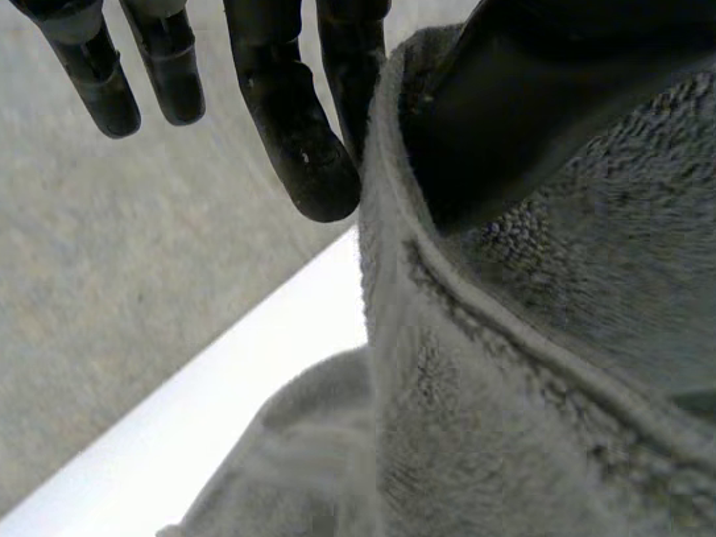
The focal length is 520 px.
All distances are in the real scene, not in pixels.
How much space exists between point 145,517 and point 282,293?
0.31 meters

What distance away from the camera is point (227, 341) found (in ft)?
2.06

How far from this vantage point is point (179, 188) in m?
0.61

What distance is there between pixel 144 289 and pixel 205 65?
281 millimetres

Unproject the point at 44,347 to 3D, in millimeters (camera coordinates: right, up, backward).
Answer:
(-345, -87, -550)

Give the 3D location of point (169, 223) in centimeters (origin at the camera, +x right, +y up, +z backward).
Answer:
(-22.6, 5.4, -61.0)

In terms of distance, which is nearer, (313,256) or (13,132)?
(13,132)

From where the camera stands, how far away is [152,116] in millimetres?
591

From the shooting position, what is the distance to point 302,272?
0.69 metres

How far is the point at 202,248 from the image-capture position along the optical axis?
0.63m

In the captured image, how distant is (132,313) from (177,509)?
0.26 metres

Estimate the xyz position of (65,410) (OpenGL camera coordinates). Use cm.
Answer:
(-32.9, -16.0, -56.5)

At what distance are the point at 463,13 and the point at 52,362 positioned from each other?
0.76m

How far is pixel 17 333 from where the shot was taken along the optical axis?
537 millimetres

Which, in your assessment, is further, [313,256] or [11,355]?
[313,256]

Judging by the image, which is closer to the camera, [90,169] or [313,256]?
[90,169]

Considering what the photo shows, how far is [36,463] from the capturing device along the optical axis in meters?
0.55

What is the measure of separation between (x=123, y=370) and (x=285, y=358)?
0.705 feet

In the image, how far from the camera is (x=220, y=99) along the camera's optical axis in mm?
631

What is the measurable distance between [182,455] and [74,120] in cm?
37.5

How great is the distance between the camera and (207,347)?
2.105ft
